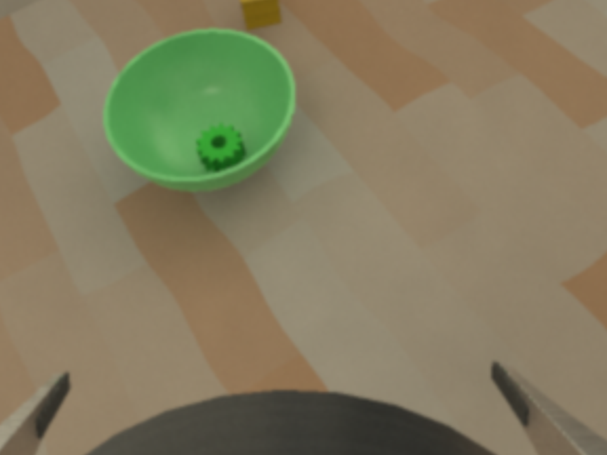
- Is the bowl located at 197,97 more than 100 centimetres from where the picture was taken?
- no
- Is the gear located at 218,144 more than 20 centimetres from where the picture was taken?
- yes
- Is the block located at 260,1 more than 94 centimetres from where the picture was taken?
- no
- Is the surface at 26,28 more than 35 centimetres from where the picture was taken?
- yes
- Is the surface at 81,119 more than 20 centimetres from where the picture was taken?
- yes
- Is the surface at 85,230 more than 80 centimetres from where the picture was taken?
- no
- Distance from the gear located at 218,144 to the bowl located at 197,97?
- 5.0 centimetres
